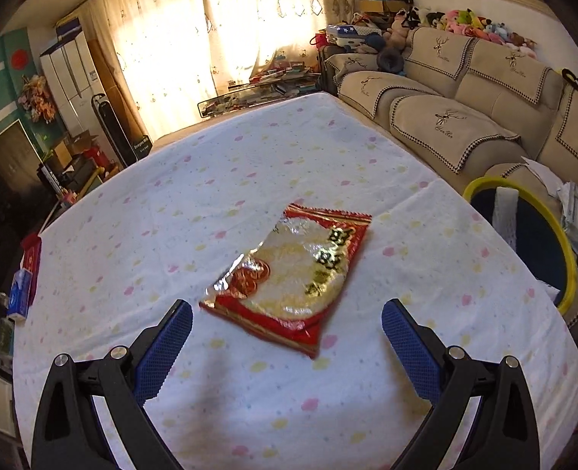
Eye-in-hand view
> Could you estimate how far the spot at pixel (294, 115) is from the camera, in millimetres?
From where the picture was taken, the spot at pixel (294, 115) is about 295 millimetres away.
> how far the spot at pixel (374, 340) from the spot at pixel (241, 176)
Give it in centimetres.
The distance of the spot at pixel (374, 340) from the spot at pixel (241, 176) is about 19.7 centimetres.
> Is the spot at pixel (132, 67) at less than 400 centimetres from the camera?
yes
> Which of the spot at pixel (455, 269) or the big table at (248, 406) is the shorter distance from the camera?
Looking at the spot at pixel (455, 269) and the big table at (248, 406), the camera sits closer to the big table at (248, 406).
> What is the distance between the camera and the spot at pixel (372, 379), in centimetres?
The depth of the spot at pixel (372, 379) is 10.5 centimetres.
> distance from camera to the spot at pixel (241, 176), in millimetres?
The spot at pixel (241, 176) appears at a camera distance of 237 millimetres.
